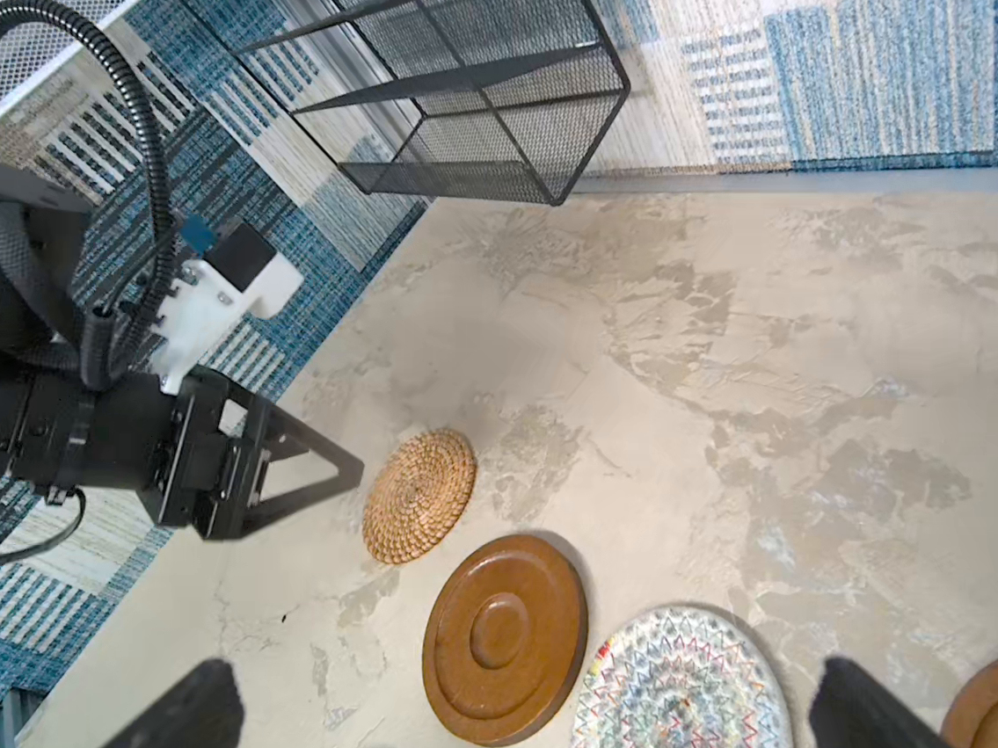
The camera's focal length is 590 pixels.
> Is the brown wooden coaster located at (510,616) left or right of the gripper, and by how much? Give it in inches.
left: 0.5 inches
> how far do I still have to push forward to be even with the brown wooden coaster located at (510,616)
1) 13.7 inches
2) 7.6 inches
2
